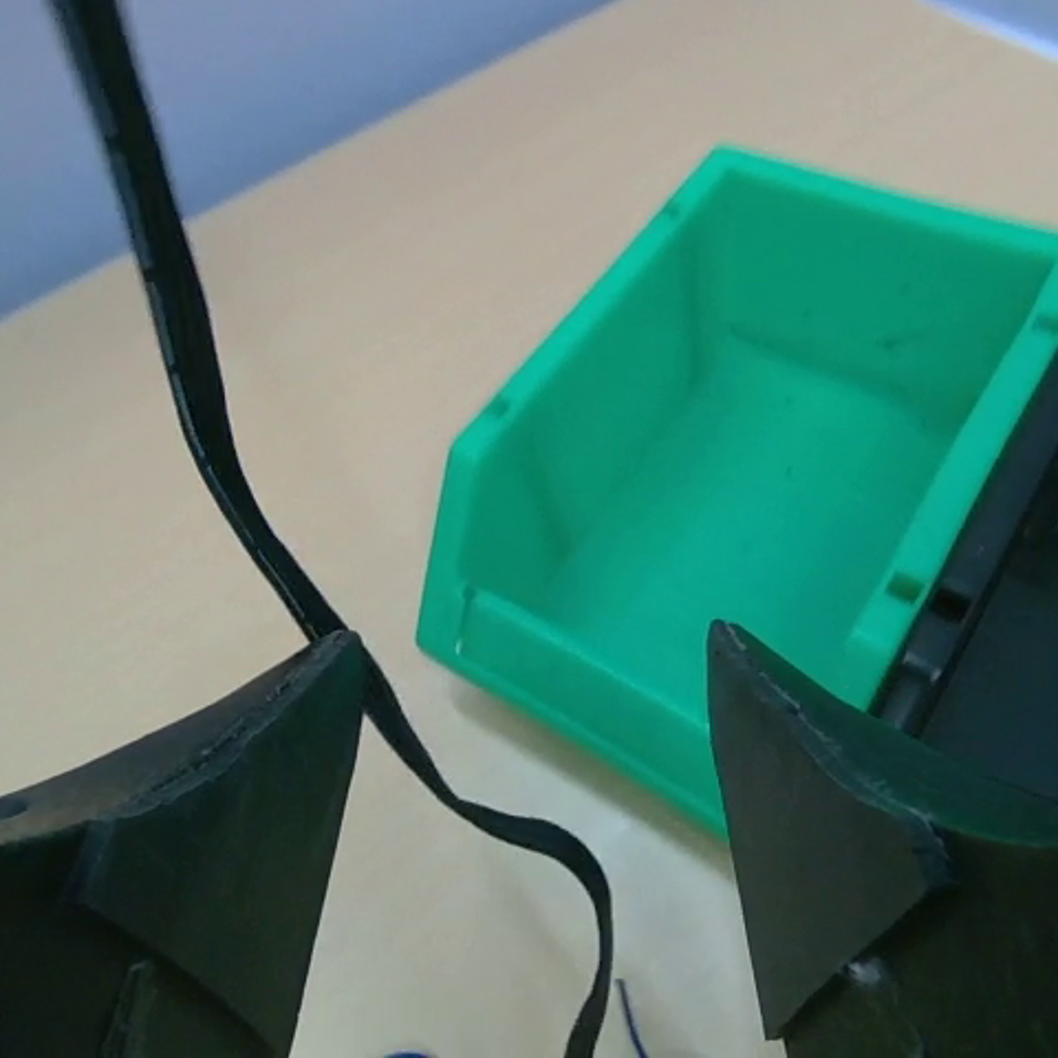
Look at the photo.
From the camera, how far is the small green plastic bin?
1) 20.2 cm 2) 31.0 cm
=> 2
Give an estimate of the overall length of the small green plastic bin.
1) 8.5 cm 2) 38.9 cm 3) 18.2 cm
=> 3
